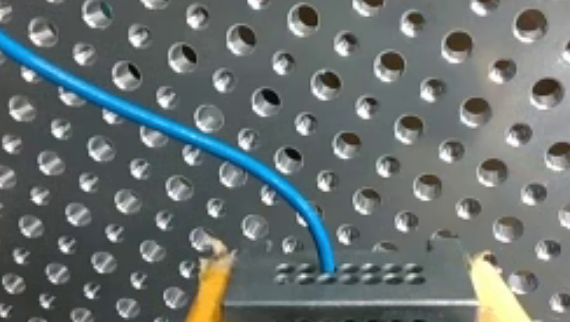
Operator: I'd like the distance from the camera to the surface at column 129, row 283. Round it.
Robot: 10 inches
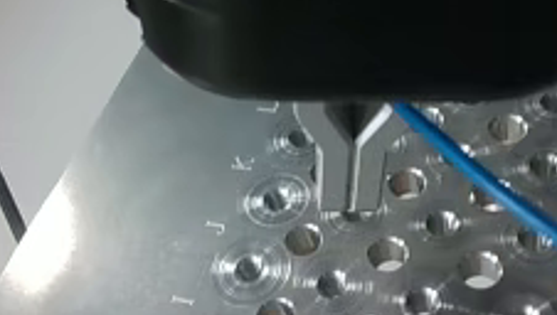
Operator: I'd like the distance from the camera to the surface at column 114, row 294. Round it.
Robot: 7 inches
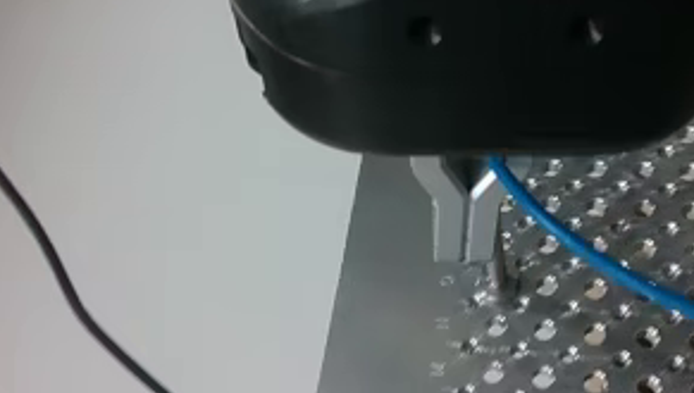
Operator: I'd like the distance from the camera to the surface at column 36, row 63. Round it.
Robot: 18 inches
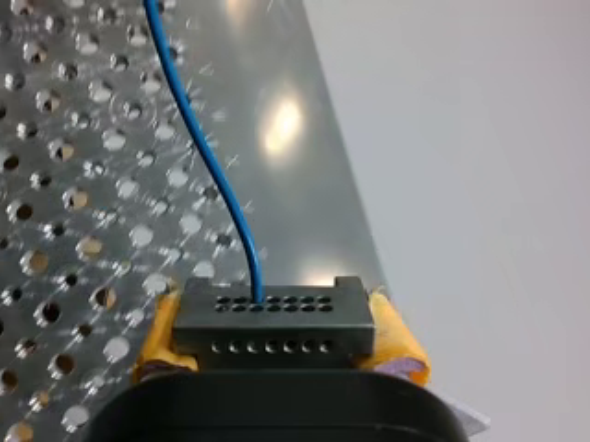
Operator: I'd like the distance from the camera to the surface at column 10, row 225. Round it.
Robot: 8 inches
